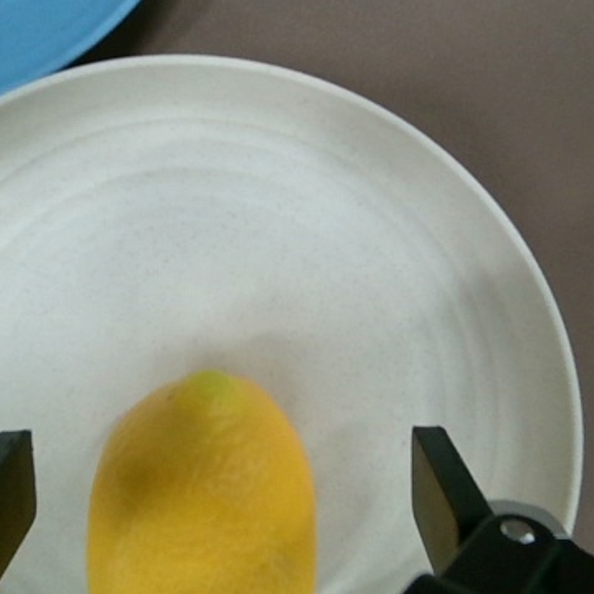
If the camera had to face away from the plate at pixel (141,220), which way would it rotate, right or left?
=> right
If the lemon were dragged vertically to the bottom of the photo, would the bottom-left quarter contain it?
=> yes
